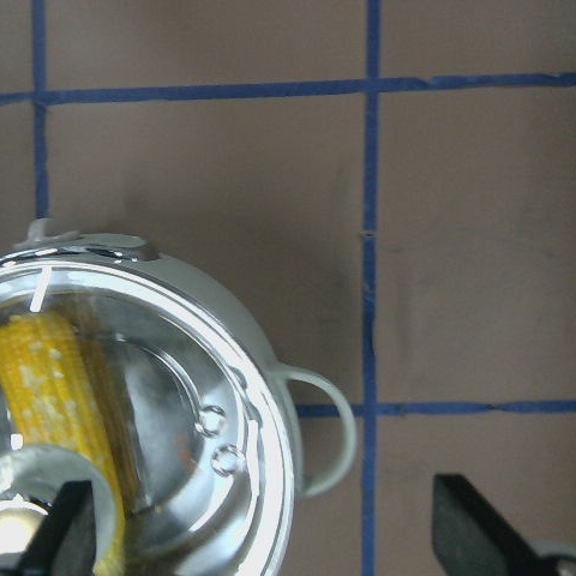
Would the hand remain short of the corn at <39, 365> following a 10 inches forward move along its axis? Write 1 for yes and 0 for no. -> 0
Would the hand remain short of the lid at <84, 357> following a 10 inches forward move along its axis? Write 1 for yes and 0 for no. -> 0
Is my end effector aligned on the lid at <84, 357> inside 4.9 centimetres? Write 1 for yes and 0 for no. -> 0
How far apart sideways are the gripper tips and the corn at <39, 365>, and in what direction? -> Left by 0.12 metres
